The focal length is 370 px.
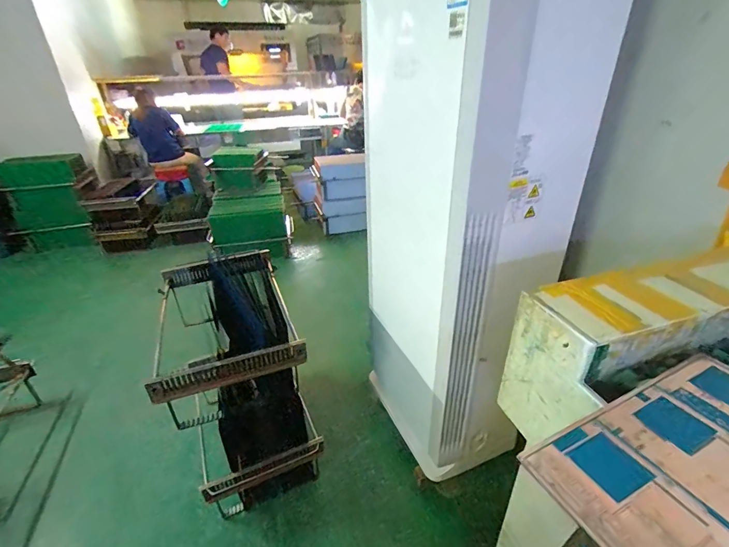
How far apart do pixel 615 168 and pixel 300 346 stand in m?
1.04

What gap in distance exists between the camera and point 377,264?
165.5 centimetres

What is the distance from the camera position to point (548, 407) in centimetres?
60.7

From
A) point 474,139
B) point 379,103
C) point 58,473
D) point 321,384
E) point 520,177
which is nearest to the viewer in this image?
point 474,139

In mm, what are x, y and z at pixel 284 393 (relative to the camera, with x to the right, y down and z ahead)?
(-277, 416, 1291)

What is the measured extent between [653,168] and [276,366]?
117.6cm

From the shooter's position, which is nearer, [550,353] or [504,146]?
[550,353]

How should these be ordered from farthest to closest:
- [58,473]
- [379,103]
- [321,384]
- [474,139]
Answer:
[321,384] > [58,473] > [379,103] > [474,139]

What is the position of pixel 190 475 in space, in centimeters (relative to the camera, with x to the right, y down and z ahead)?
(-70.6, 82.0, 150.9)

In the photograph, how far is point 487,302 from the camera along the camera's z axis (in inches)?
40.19

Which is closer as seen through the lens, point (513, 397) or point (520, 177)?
point (513, 397)

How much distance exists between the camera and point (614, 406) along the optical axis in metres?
0.48

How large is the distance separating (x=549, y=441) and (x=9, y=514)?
184.8cm

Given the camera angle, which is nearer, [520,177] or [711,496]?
[711,496]

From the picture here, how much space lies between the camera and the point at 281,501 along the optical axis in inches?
56.86

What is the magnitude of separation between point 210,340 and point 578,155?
1550 millimetres

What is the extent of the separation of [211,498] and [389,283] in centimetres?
103.2

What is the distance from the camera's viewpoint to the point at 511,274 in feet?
3.29

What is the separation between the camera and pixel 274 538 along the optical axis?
132.9 cm

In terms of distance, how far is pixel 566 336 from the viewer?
0.54 metres

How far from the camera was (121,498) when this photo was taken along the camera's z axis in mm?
1432

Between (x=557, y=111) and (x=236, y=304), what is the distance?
138.6 cm

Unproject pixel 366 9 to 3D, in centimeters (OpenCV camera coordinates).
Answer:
(0.5, -76.0, 107.2)
